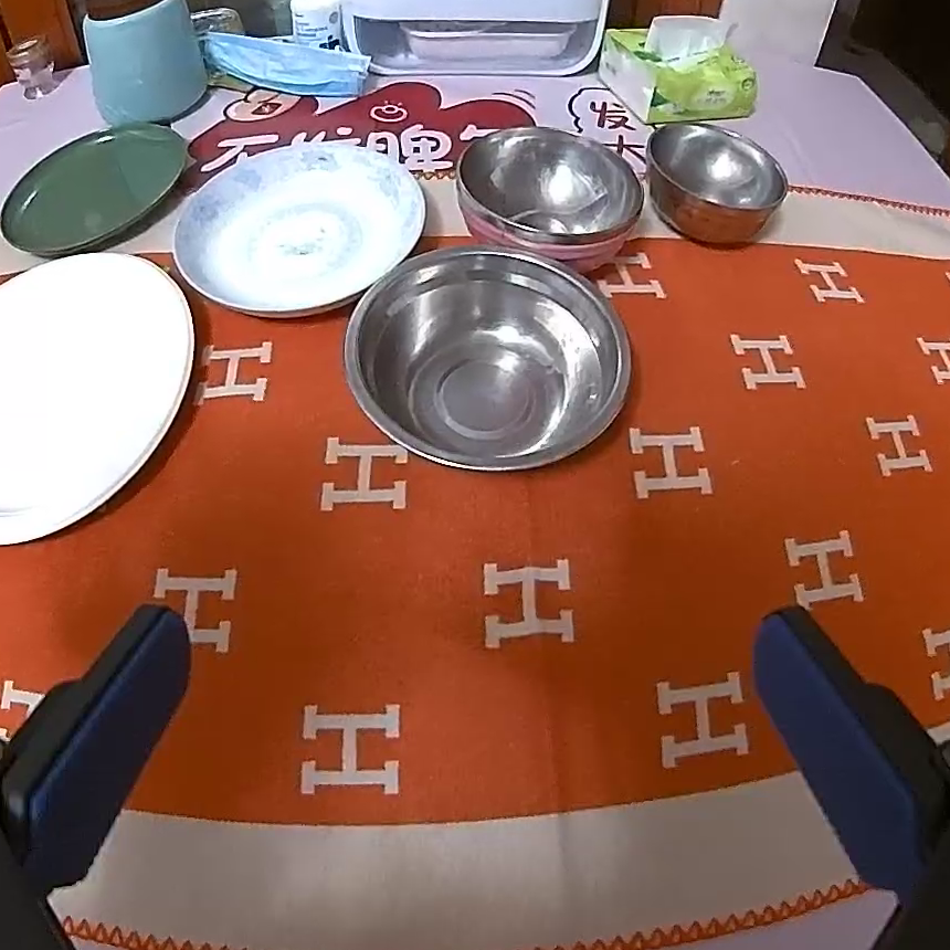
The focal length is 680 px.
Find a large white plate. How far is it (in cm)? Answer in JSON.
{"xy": [50, 397], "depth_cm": 38.1}
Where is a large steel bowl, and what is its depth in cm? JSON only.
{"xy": [487, 357], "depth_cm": 41.1}
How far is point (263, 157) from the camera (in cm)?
48.0
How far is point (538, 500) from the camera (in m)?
0.36
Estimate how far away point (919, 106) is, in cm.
223.8
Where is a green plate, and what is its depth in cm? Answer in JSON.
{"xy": [95, 190], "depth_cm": 49.8}
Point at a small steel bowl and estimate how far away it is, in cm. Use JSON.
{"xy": [717, 181], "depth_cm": 48.0}
